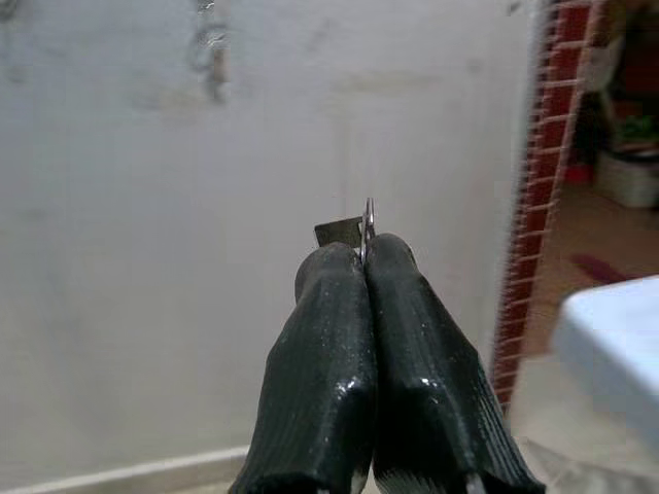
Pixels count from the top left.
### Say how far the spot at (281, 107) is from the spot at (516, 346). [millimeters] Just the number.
667

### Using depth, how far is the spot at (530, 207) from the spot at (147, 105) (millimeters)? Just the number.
621

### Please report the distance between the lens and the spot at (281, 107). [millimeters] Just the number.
594

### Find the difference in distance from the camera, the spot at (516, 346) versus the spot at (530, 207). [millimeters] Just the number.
148

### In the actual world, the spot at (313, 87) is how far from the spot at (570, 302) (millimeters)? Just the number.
438

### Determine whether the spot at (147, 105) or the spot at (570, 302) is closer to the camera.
spot at (570, 302)

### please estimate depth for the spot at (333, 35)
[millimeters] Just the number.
563

